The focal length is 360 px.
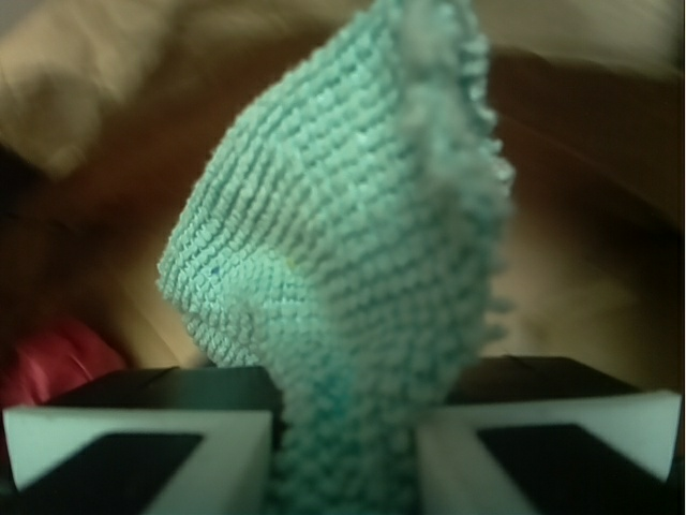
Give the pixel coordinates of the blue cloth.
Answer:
[344, 256]

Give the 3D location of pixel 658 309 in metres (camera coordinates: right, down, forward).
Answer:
(0.129, 0.018, 0.125)

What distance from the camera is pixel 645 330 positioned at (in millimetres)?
126

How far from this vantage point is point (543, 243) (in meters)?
0.131

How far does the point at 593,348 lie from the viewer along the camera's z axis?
12.9 cm

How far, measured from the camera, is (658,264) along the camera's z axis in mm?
123

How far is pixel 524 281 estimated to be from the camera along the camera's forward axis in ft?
0.438

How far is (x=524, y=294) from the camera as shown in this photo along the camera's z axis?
134 mm

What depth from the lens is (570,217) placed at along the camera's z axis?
128 mm

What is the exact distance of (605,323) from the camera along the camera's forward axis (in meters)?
0.128
